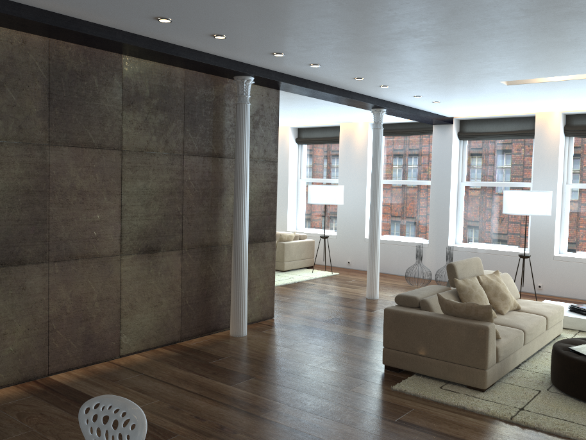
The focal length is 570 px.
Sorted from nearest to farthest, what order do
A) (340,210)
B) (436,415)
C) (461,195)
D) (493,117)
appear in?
(436,415), (493,117), (461,195), (340,210)

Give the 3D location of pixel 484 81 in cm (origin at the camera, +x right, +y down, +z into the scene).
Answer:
(225, -163, 664)

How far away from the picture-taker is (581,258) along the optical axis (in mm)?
9020

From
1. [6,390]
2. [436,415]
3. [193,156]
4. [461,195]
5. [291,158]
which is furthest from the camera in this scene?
[291,158]

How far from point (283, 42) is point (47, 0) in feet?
6.44

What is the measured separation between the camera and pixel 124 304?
5542 millimetres

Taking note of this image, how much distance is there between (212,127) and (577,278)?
21.1 ft

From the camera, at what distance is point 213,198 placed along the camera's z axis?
6.38 metres

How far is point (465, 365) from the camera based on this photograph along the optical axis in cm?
486

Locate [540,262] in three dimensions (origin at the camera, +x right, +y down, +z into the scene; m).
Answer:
(4.11, 0.70, 9.42)

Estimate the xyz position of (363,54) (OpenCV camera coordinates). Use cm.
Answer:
(69, -160, 549)

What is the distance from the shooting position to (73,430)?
3.94 meters

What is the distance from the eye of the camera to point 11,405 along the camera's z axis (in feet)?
14.3

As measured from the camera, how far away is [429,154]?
1101cm

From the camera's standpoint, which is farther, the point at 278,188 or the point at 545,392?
the point at 278,188

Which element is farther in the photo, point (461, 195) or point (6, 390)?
point (461, 195)

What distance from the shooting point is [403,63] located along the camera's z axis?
584 centimetres

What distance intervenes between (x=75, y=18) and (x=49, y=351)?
280 cm

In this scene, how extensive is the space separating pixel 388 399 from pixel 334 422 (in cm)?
66

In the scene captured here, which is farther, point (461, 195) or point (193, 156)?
point (461, 195)

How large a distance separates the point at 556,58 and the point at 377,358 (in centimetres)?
339

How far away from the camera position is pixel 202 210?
246 inches

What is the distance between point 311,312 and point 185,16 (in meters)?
4.50
